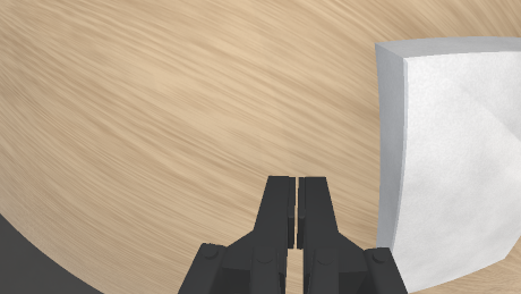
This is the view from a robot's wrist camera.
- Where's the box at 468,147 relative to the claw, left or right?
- Right
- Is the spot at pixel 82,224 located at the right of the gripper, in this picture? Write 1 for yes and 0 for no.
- 0
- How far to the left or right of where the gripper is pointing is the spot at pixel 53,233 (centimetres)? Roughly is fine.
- Left: 28 centimetres
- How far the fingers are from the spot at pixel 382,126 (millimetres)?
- 43 millimetres
